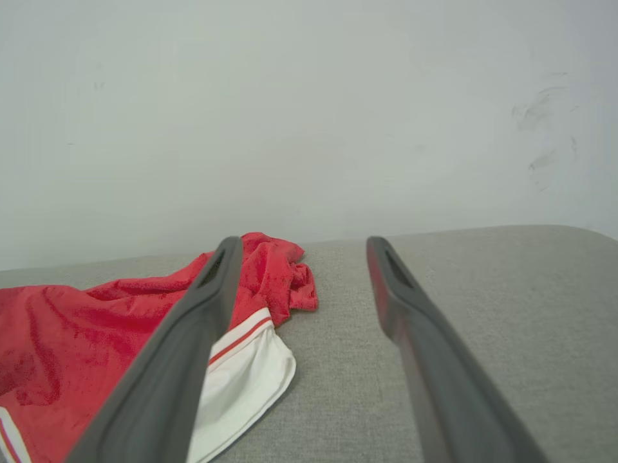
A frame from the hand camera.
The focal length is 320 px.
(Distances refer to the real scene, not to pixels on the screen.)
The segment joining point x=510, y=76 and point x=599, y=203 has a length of 31.1 cm.
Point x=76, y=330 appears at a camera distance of 26.5 cm.
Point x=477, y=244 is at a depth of 39.0 cm.
